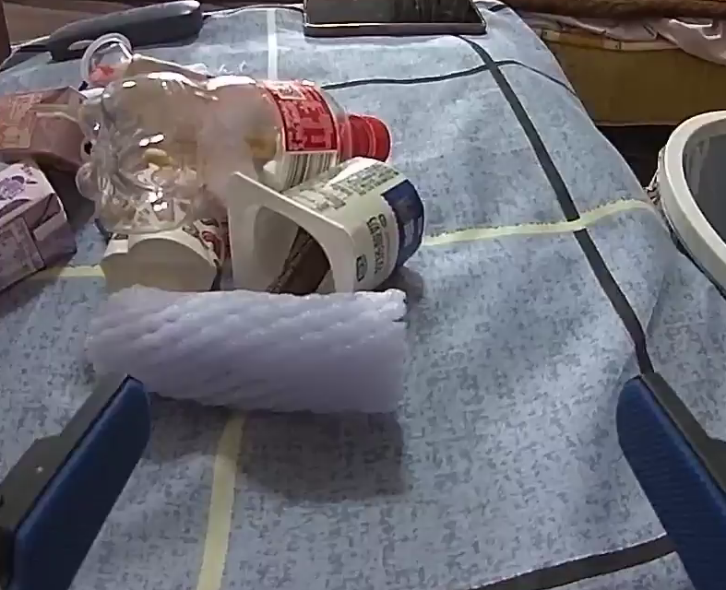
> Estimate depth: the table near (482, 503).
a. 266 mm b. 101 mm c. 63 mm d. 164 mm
d. 164 mm
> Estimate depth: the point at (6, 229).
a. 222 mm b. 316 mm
a. 222 mm
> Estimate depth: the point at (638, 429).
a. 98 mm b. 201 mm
a. 98 mm
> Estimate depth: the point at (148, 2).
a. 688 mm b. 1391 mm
a. 688 mm
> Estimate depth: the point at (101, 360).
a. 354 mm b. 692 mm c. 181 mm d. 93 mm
c. 181 mm
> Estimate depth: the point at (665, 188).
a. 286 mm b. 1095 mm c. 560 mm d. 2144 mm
a. 286 mm
